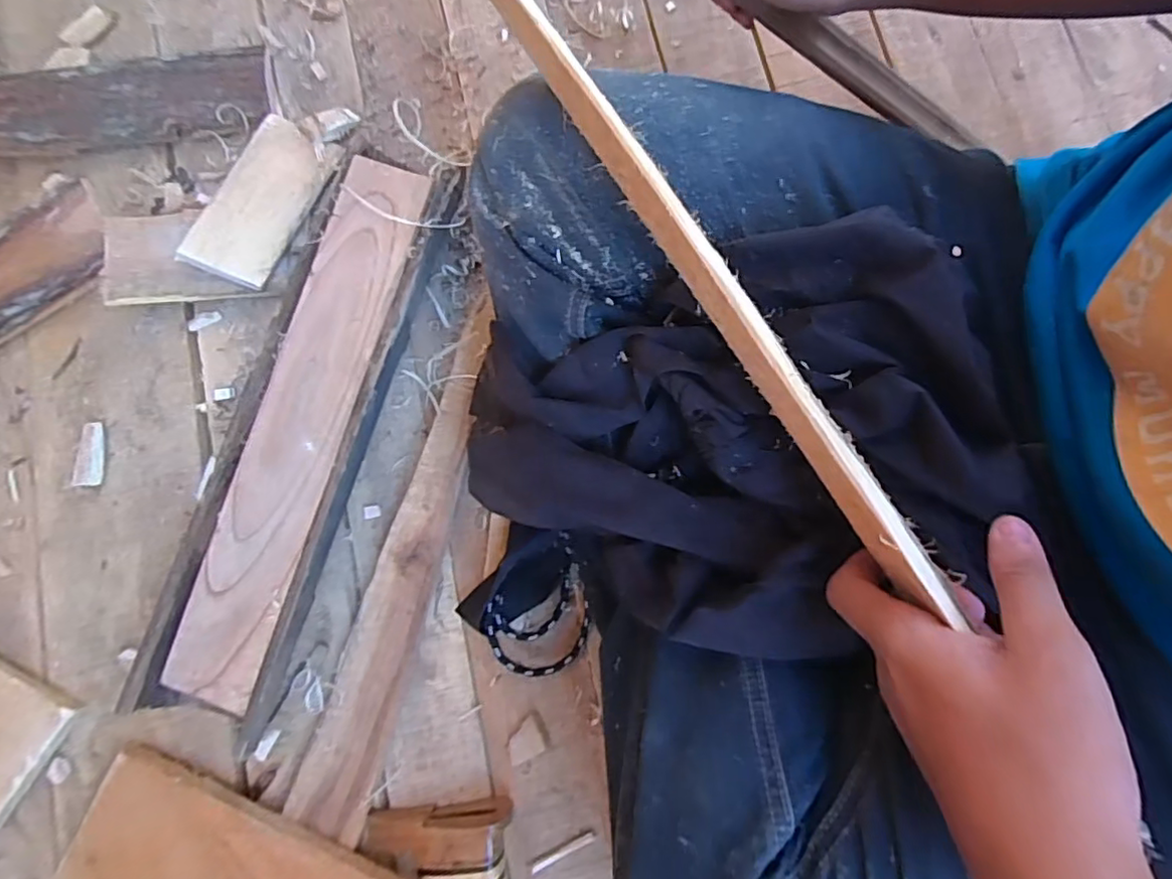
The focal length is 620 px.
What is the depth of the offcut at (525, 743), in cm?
44.5
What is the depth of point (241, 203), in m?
0.489
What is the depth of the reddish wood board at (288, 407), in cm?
43.1
